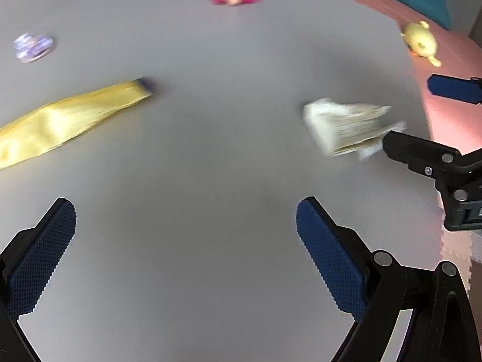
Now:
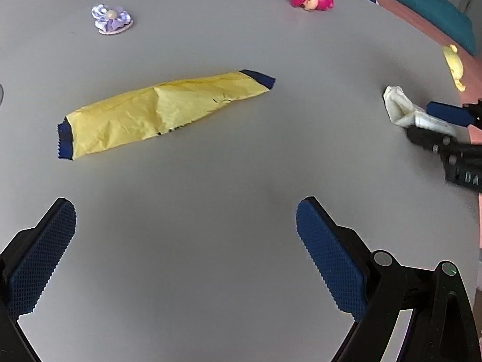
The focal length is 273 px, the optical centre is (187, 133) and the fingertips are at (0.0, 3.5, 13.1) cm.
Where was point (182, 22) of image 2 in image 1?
[97, 38]
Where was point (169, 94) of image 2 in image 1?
[58, 111]
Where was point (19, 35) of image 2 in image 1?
out of view
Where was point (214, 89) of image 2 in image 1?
[97, 102]
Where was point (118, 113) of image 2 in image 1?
[16, 133]
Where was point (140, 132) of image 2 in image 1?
[36, 148]
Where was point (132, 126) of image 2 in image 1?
[28, 144]
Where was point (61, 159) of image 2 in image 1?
out of view
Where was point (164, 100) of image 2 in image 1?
[54, 118]
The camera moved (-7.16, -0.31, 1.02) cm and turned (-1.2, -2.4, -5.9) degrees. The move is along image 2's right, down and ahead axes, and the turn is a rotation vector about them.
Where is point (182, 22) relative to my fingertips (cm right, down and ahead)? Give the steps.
In image 1: (97, 38)
Lens distortion: too large to triangulate
Depth ≈ 26.7 cm
Right of the camera ≈ -0.5 cm
Down from the camera ≈ -11.4 cm
From the fingertips = (right, down, depth) − fingertips = (-0.5, -11.4, 26.7) − (0.0, 3.5, 13.1) = (-0.5, -14.9, 13.6) cm
Between the fingers? no
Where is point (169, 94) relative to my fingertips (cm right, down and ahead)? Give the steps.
In image 1: (58, 111)
Lens distortion: too large to triangulate
Depth ≈ 17.5 cm
Right of the camera = (x − centre x) × depth ÷ focal length = (169 − 187) × 17.5 ÷ 273 = -1.2 cm
Down from the camera = (y − centre y) × depth ÷ focal length = (94 − 133) × 17.5 ÷ 273 = -2.5 cm
From the fingertips = (right, down, depth) − fingertips = (-1.2, -2.5, 17.5) − (0.0, 3.5, 13.1) = (-1.2, -6.0, 4.4) cm
Between the fingers? no
